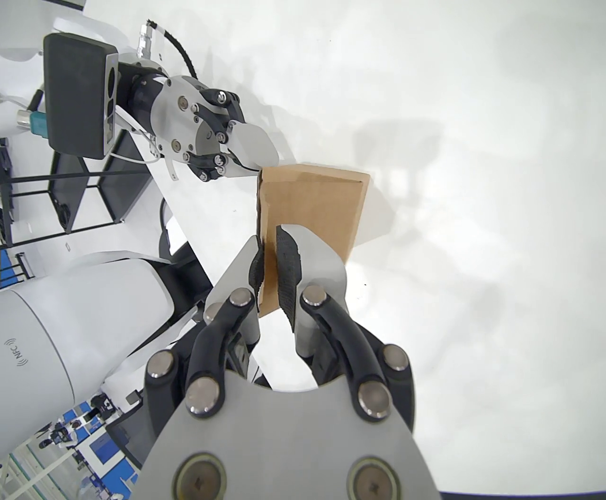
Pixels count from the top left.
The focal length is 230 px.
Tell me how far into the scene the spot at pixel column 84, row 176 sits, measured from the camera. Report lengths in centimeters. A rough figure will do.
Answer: That's 108 cm.
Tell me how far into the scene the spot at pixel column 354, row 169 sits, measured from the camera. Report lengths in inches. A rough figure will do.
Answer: Roughly 9 in.
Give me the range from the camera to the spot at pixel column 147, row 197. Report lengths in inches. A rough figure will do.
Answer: 61 in, roughly.
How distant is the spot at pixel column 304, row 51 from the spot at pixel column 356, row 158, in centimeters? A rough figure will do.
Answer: Just about 12 cm.
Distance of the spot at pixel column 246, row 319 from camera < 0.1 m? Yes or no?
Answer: yes
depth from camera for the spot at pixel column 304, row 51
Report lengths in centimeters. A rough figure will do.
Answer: That's 22 cm.
